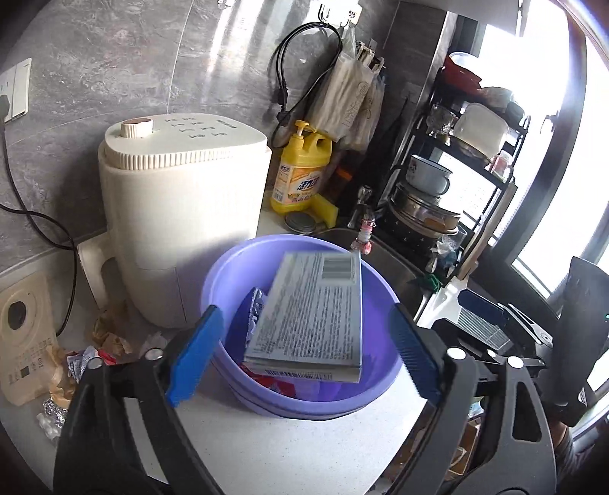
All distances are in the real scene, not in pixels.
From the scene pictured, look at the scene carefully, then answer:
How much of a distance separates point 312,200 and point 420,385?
0.589 metres

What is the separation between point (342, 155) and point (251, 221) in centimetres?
49.0

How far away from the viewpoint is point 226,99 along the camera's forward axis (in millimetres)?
363

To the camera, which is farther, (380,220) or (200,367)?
(380,220)

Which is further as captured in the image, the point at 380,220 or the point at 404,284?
the point at 380,220

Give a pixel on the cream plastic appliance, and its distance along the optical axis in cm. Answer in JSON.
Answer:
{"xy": [182, 213], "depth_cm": 19.3}

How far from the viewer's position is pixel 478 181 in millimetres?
586

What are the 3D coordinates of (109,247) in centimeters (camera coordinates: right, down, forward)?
(-24.0, 0.3, 21.6)

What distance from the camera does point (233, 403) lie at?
23.7 centimetres

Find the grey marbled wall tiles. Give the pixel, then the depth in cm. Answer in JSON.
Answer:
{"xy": [213, 68], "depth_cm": 30.0}

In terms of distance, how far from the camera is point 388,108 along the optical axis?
1.909ft

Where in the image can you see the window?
(548, 126)

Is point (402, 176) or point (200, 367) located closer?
point (200, 367)

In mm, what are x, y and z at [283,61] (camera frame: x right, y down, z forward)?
(-41, -373, 368)

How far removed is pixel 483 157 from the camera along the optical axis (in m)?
0.439

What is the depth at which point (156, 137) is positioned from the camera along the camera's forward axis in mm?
181

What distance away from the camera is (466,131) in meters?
0.423

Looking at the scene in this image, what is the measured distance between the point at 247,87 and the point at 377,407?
600 mm

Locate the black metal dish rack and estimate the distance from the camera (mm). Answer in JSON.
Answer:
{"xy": [468, 160], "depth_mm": 464}

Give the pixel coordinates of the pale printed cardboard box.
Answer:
[310,316]

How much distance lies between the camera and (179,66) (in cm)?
25.5
